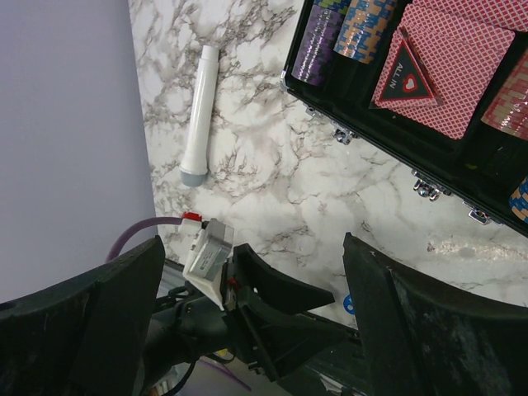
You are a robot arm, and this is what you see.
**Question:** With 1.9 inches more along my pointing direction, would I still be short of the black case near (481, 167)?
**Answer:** yes

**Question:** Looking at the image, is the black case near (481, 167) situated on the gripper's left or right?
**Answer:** right

